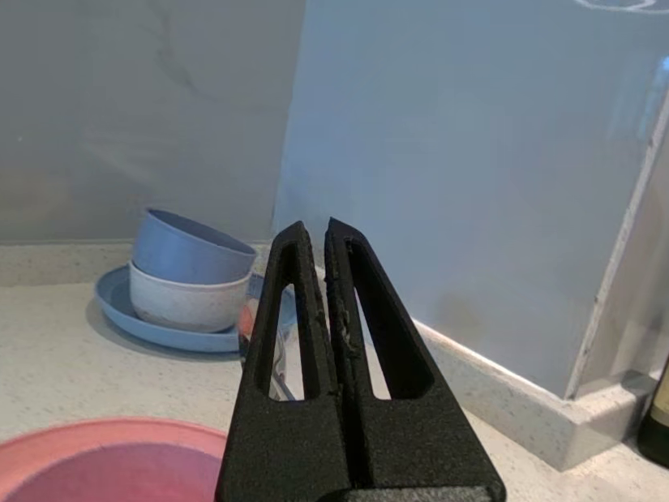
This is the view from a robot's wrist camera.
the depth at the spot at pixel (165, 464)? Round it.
8 in

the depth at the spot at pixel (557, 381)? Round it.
14 in

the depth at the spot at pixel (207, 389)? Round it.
15 in

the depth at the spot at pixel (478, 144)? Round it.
16 in

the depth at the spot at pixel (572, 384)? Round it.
14 in

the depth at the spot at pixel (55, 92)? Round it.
20 in

